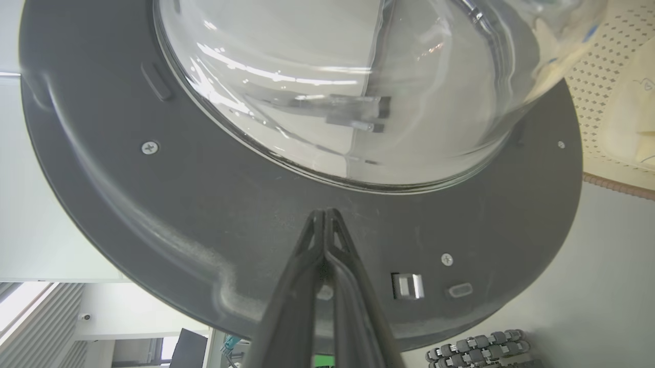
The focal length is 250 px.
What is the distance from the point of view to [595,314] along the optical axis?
394 millimetres

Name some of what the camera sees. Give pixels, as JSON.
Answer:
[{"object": "washing machine door", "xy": [204, 214]}]

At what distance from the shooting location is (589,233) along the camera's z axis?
1.390ft

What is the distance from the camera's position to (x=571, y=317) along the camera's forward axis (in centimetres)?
42.5

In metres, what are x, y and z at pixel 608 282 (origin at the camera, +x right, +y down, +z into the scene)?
(0.452, 0.159, 0.386)

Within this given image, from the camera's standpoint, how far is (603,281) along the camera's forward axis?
394 millimetres

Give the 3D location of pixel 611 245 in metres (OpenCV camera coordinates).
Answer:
(0.460, 0.099, 0.392)

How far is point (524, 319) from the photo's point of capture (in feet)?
1.63

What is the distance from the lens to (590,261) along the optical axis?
416 millimetres

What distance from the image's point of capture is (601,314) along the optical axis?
15.22 inches

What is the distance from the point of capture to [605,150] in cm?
33.4
